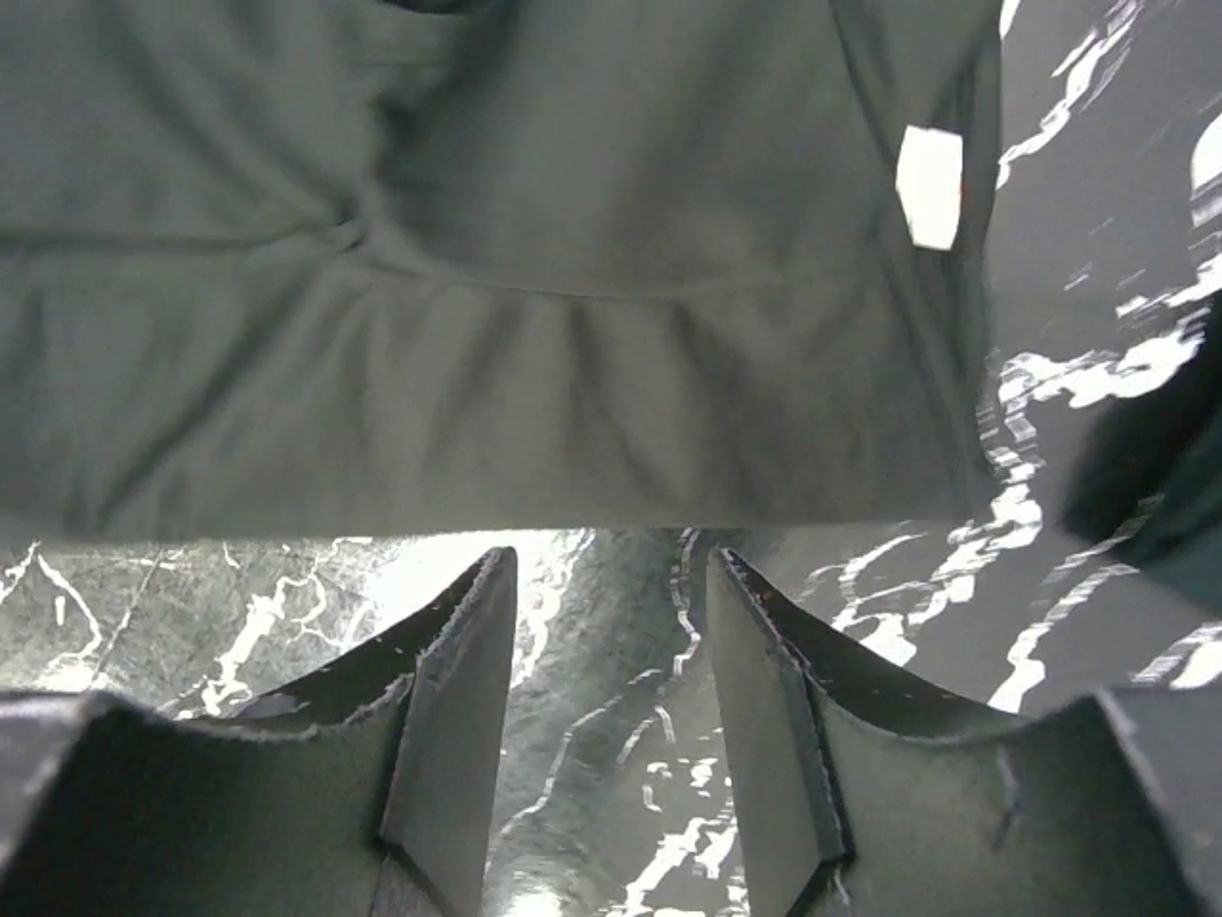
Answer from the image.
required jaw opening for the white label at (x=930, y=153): 2 centimetres
